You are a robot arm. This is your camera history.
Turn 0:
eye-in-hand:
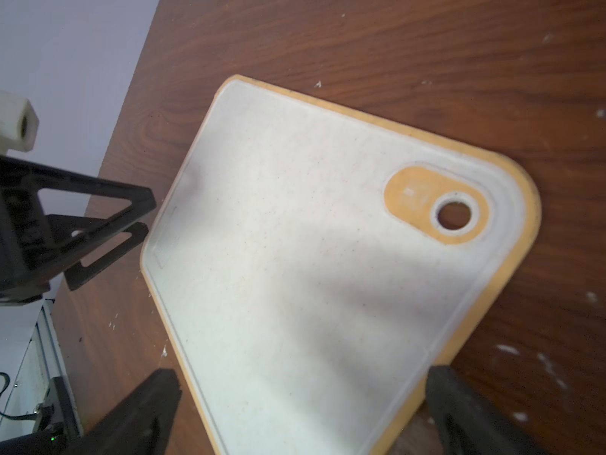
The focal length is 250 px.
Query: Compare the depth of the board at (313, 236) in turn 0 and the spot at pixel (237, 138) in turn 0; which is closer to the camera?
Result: board at (313, 236) in turn 0
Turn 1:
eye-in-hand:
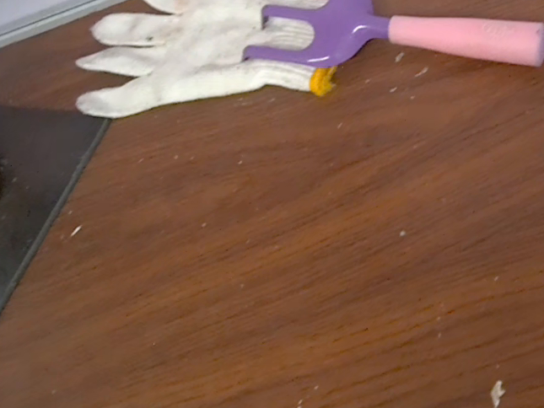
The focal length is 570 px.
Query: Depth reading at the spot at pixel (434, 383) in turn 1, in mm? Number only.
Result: 283
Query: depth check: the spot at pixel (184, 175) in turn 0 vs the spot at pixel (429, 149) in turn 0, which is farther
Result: spot at pixel (184, 175) in turn 0
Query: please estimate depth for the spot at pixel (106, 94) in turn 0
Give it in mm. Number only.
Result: 475
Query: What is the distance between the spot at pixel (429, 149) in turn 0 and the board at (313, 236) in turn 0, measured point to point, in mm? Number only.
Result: 70
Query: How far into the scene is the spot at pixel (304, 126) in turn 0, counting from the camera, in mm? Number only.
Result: 172
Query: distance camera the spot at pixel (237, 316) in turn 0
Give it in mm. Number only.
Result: 167
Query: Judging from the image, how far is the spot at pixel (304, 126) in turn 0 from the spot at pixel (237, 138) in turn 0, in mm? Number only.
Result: 71
